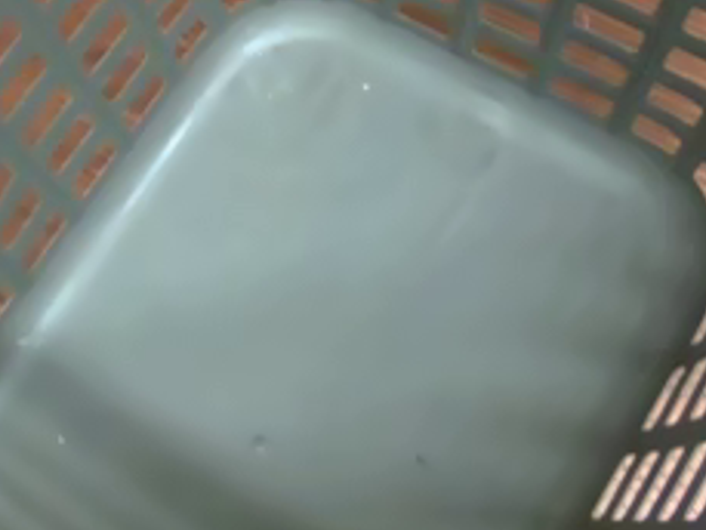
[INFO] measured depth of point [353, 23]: 44.1 centimeters
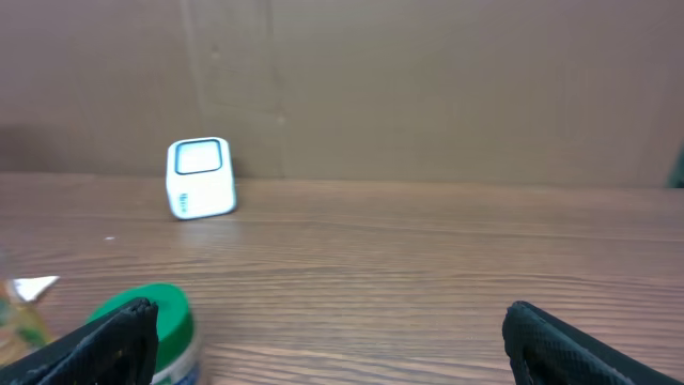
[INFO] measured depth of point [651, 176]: 56.0 centimeters
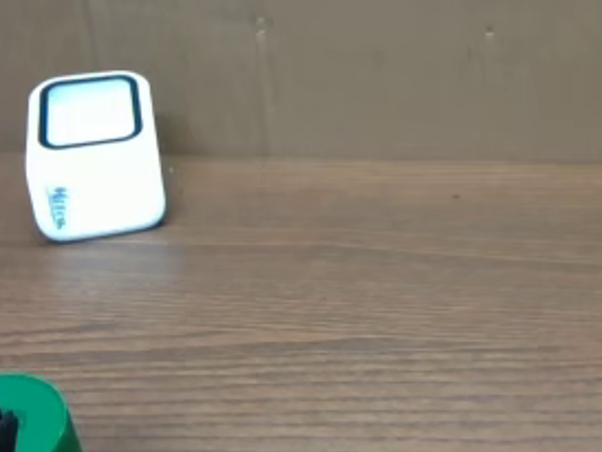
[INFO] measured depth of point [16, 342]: 43.8 centimeters
